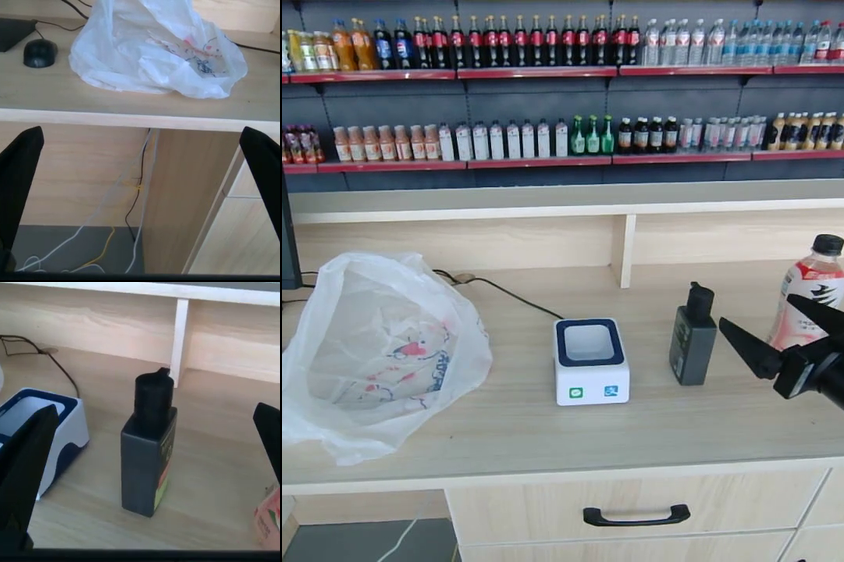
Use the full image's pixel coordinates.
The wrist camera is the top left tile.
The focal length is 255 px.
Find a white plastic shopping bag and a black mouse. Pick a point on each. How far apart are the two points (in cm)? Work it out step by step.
White plastic shopping bag: at (148, 47), depth ≈ 30.4 cm
Black mouse: at (39, 53), depth ≈ 41.4 cm
Gap across the image ≈ 17.0 cm
Depth gap = 41.4 - 30.4 = 11.0 cm
Straight-line distance = sqrt(gap across the image^2 + depth gap^2) = sqrt(17.0^2 + 11.0^2) = 20.2 cm
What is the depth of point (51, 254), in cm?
110.9
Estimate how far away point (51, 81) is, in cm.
37.3
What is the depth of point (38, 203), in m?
1.13
